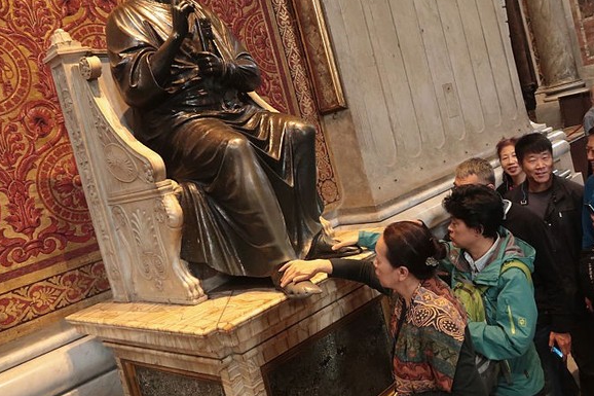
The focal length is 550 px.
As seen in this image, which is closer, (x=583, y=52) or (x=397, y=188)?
(x=397, y=188)

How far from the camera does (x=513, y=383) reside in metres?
1.83

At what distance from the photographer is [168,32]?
7.86 ft

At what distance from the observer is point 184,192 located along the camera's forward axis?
87.4 inches

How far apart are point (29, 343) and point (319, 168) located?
73.4 inches

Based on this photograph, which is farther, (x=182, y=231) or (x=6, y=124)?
(x=6, y=124)

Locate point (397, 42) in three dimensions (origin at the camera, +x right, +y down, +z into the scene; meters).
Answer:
(0.69, -1.07, 3.70)

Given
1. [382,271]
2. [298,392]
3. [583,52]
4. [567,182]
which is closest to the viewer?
[382,271]

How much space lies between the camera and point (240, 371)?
1.93m

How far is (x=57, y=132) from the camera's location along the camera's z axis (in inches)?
115

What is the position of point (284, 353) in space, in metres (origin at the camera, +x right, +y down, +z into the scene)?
(-0.04, 0.55, 2.04)

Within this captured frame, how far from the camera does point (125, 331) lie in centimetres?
221

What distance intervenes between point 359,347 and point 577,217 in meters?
1.12

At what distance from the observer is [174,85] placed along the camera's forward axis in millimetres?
2349

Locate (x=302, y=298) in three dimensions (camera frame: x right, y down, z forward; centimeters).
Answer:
(2, 36, 200)

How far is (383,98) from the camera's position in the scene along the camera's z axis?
11.8 feet

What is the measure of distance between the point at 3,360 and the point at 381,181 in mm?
2226

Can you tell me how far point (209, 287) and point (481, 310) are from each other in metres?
1.10

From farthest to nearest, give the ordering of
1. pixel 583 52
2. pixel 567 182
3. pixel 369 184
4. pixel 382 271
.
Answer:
1. pixel 583 52
2. pixel 369 184
3. pixel 567 182
4. pixel 382 271

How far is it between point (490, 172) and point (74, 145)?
6.10 ft

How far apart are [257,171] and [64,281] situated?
1337 millimetres

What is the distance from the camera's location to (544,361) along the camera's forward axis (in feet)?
7.29
